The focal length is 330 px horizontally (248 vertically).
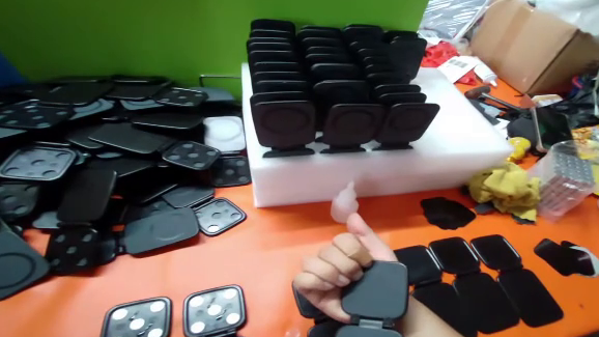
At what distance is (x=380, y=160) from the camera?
388 mm

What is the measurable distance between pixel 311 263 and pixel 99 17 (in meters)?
0.534

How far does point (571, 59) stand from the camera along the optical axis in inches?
24.82

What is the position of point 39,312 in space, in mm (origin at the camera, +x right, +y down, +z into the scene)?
(-250, 191, 379)

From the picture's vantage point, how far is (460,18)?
0.935 metres

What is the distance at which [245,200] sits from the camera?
481mm

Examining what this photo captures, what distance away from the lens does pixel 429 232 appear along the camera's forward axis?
17.09 inches

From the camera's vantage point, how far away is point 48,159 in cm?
44.2

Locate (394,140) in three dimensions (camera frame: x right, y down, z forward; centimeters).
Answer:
(11.7, -4.4, 37.8)

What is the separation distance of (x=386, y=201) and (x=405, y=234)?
72 millimetres

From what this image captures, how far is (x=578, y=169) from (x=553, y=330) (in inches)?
11.38

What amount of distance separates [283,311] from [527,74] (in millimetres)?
841

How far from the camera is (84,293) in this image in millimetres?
389

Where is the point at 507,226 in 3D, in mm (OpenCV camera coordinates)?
(312, 117, 435)

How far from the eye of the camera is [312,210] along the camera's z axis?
0.465 metres

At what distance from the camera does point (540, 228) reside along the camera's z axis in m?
0.432
